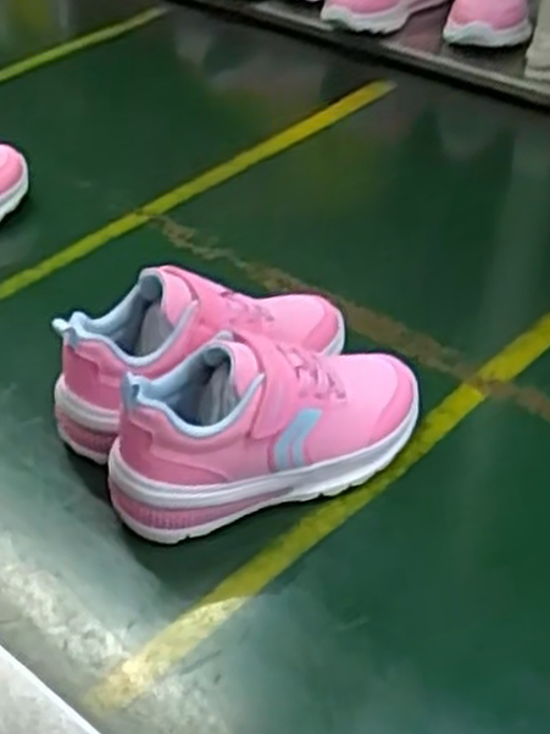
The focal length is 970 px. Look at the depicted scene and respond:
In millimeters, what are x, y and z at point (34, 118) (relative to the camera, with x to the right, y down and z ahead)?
(-307, -309, 1278)

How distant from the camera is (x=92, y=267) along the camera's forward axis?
0.817 metres

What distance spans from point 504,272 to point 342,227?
0.296 m

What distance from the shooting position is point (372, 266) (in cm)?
137.7

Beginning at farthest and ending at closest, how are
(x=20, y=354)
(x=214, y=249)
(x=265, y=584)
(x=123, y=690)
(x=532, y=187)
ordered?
(x=532, y=187) → (x=214, y=249) → (x=20, y=354) → (x=265, y=584) → (x=123, y=690)

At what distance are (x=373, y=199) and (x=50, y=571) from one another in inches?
34.04

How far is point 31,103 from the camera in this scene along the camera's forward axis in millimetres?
1271

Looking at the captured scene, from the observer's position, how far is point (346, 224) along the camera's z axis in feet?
4.442

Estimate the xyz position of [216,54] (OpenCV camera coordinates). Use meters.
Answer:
(-0.071, -0.352, 1.186)

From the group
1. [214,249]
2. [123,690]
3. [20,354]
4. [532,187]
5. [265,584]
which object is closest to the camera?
[123,690]

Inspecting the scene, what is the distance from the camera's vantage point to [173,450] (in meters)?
0.538

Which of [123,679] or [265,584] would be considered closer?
[123,679]

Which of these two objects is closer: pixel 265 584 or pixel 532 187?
pixel 265 584

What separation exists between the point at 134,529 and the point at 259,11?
2.492ft

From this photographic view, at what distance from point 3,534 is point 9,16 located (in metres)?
0.962

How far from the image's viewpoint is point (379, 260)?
136.6 centimetres

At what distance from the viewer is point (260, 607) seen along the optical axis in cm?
52.7

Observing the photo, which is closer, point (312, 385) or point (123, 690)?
point (123, 690)

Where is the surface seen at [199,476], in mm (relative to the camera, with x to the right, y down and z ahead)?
(-43, 63, 547)

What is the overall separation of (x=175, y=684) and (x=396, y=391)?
0.773ft

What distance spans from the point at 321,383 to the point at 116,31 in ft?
2.487

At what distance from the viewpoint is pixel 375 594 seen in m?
0.532

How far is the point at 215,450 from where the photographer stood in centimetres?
54.3
